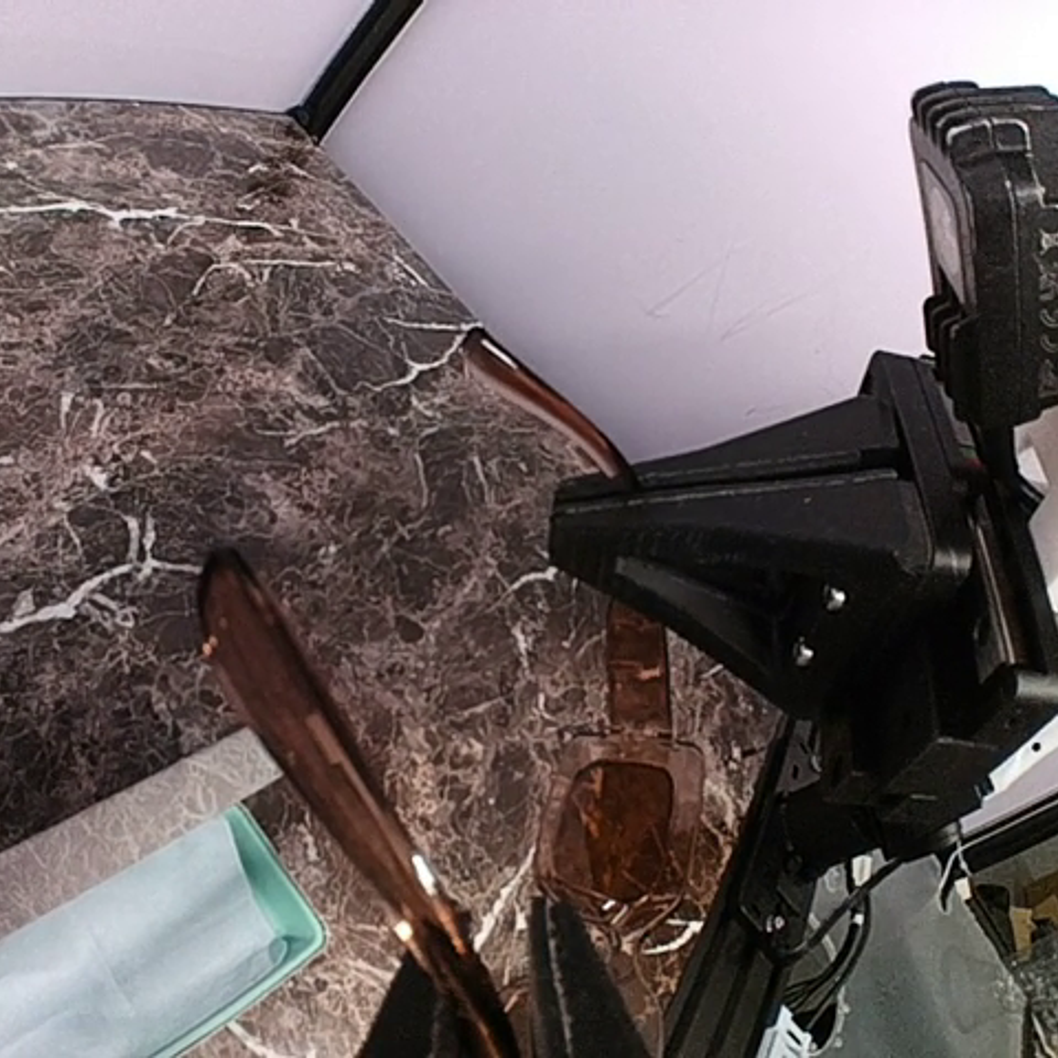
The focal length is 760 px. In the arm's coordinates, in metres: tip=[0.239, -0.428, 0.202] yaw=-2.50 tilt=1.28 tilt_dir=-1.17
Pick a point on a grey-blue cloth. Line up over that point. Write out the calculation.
Grey-blue cloth: pixel (113, 975)
Going straight down, the gripper lands at: (150, 1014)
Error right in the image ~ -0.014 m
Error up in the image ~ 0.010 m
Image right, in the arm's axes = (cos(yaw), sin(yaw)) = (cos(-2.50), sin(-2.50)) = (-0.801, -0.598)
Image up, in the arm's axes = (-sin(yaw), cos(yaw)) = (0.598, -0.801)
Move = error right * image right + error up * image up = -0.014 * (-0.801, -0.598) + 0.010 * (0.598, -0.801) = (0.017, 0.000) m
New position = tip + move = (0.239, -0.428) + (0.017, 0.000) = (0.256, -0.428) m
Length of the move = sqrt(0.017**2 + 0.000**2) = 0.017 m
Lined up before the move (within 0.02 m)? 0.017 < 0.02, so yes
